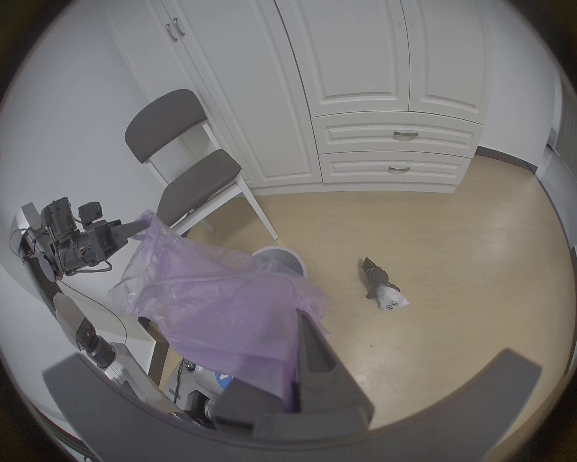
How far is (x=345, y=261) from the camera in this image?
2.105 ft

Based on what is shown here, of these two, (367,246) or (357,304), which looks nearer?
(357,304)

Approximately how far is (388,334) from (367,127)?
79.5cm

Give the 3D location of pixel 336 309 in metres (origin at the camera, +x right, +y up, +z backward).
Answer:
(0.181, -0.296, -0.546)

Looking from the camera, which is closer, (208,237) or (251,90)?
(251,90)

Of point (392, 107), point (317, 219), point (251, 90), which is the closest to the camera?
point (392, 107)

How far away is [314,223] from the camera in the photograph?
804mm

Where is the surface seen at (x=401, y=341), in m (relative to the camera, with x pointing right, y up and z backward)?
(0.399, -0.390, -0.404)

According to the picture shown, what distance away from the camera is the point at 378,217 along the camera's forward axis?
709mm

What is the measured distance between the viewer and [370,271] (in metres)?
0.49

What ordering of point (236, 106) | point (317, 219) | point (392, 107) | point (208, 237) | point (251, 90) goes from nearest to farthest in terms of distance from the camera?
point (392, 107)
point (251, 90)
point (236, 106)
point (317, 219)
point (208, 237)

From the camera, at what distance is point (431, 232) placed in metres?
0.58

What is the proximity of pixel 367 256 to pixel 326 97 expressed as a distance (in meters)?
0.66

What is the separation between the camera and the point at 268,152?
74.5cm

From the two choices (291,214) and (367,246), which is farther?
(291,214)

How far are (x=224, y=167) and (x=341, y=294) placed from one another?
65.0 cm

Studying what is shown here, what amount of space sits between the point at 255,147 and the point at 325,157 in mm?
351

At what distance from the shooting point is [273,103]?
52.9cm

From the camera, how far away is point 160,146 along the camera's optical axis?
0.53 m

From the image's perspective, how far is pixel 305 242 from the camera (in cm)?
75.4

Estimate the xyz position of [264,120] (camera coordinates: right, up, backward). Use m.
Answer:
(-0.108, 0.492, -0.599)

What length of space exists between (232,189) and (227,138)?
0.40 m

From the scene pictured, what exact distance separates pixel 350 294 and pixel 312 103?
76.0 centimetres
